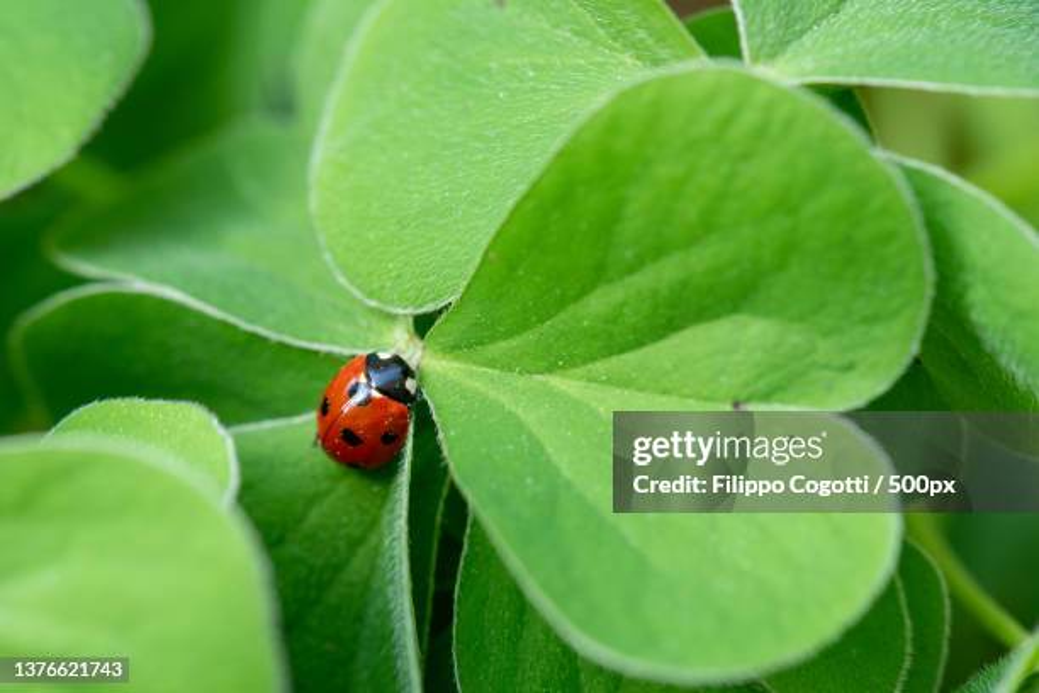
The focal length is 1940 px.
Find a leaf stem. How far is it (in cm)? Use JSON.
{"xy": [965, 581], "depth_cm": 11.7}
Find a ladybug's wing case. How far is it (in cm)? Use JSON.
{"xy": [360, 420], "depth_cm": 9.9}
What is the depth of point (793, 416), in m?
0.09
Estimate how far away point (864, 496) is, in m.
0.09
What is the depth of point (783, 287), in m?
0.09
